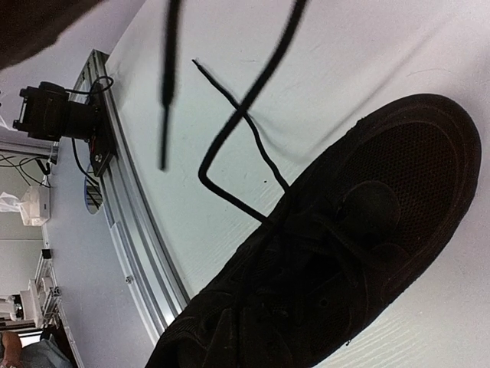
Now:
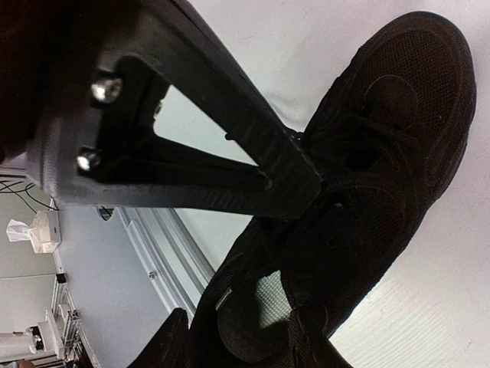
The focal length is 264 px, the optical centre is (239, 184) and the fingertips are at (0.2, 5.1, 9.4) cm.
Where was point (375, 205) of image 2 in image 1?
[321, 316]
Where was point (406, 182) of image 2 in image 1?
[361, 297]
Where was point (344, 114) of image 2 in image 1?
[317, 212]
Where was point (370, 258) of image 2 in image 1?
[306, 356]
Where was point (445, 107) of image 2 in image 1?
[428, 229]
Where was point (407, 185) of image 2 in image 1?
[360, 300]
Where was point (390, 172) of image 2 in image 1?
[346, 287]
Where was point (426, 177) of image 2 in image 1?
[382, 295]
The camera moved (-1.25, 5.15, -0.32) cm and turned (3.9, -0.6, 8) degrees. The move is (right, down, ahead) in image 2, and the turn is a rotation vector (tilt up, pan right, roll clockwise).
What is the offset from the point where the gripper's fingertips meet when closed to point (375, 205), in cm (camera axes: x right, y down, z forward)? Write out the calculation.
In image 1: (321, 316)
Lens distortion: too large to triangulate
Depth by eye ~ 10.4 cm
Right of the camera ~ 5.9 cm
Down from the camera ~ 0.9 cm
Offset = (right, down, depth) - fingertips = (5.9, 0.9, 10.4) - (0.2, 5.1, 9.4) = (5.7, -4.2, 1.0) cm
Would the fingertips close on that exact spot? no
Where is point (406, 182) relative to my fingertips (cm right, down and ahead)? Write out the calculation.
In image 1: (361, 297)
Lens distortion: too large to triangulate
Depth by eye ~ 10.3 cm
Right of the camera ~ 7.6 cm
Down from the camera ~ -0.1 cm
Offset = (right, down, depth) - fingertips = (7.6, -0.1, 10.3) - (0.2, 5.1, 9.4) = (7.4, -5.2, 0.9) cm
Would the fingertips close on that exact spot? no
